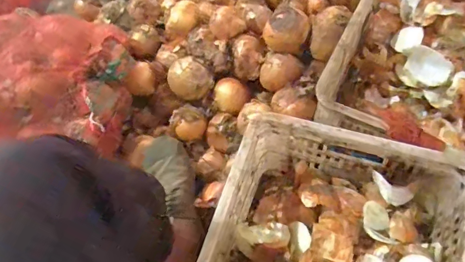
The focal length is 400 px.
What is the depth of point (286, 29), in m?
0.835
